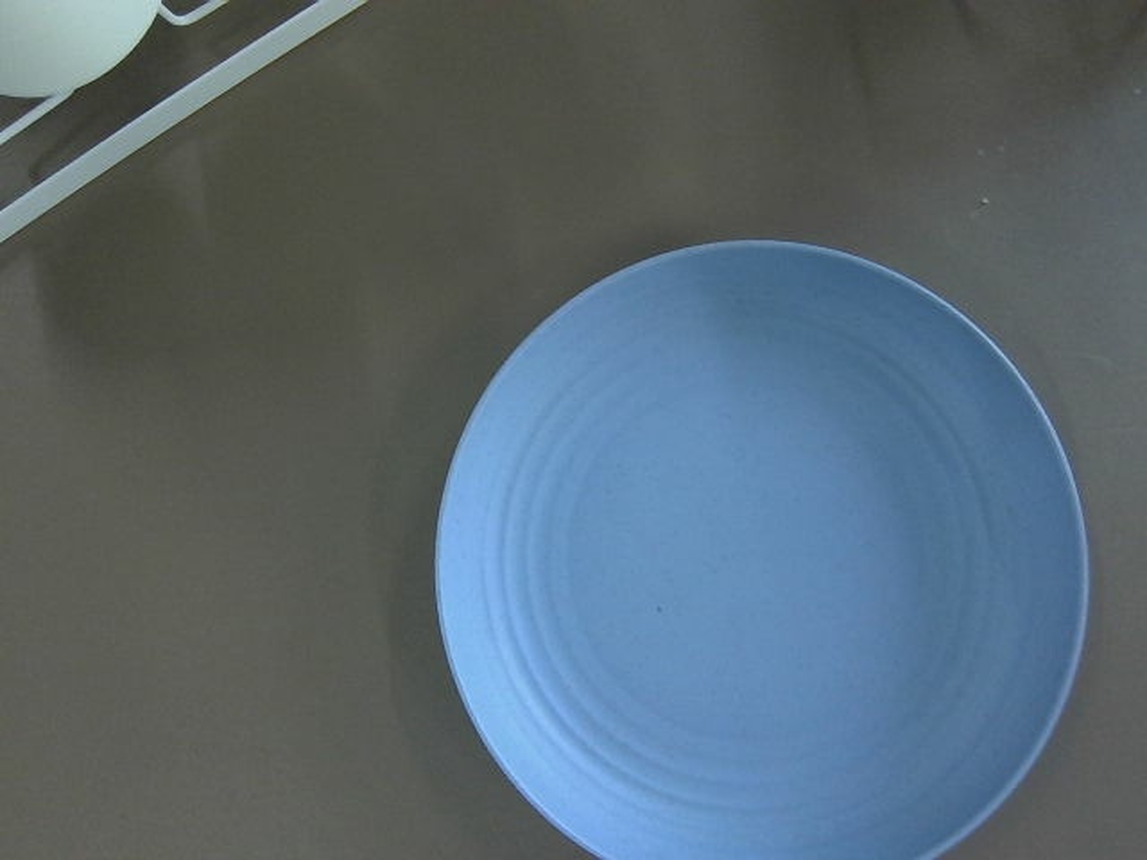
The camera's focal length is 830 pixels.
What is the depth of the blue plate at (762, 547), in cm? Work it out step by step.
True size ~ 23.3 cm
Opposite edges: (438, 550), (1085, 550)
Size in pixels = 1085 - 438 = 647 px
Distance = focal length * true size / size in pixels = 830 * 23.3 / 647 = 29.9 cm
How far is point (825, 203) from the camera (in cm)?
32.8
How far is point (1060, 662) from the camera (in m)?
0.30
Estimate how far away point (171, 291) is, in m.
0.33
